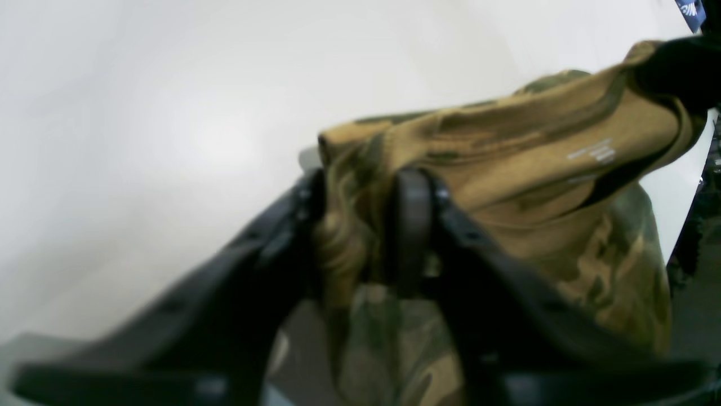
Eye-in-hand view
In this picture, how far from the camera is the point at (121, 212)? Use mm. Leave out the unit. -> 88
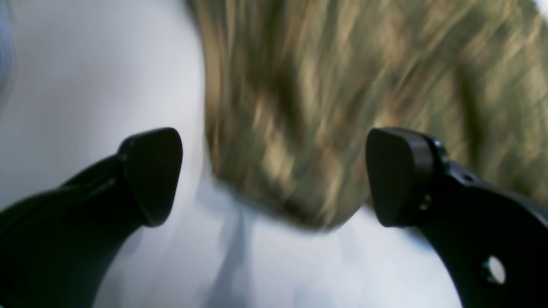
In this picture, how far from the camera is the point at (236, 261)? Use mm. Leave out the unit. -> 231
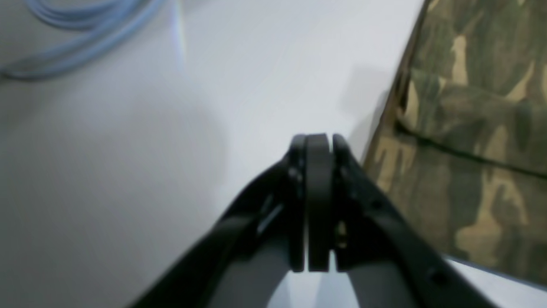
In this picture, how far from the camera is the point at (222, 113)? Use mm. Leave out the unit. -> 206
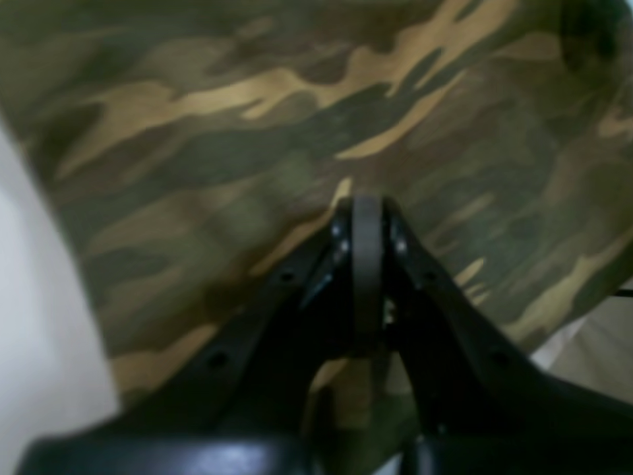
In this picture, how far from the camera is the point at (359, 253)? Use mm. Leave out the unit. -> 99
